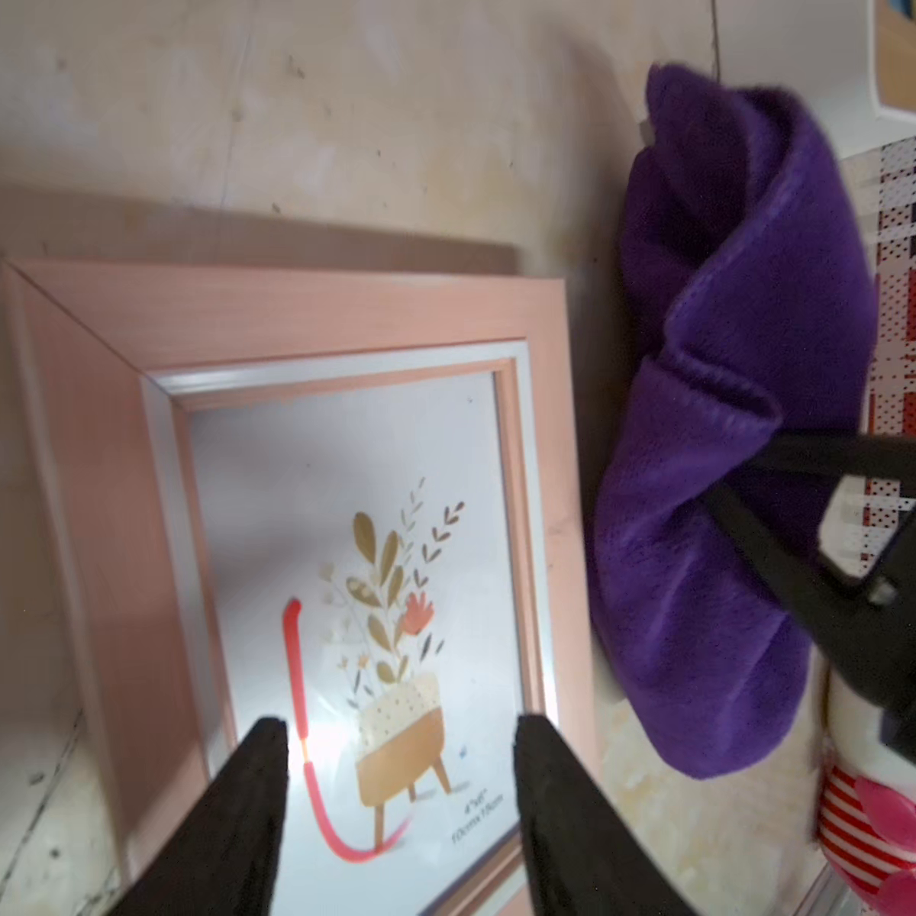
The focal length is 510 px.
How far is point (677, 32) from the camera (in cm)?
24.3
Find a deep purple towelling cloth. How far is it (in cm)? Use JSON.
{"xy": [744, 269], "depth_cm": 14.2}
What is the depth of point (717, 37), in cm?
26.6
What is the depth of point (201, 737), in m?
0.10
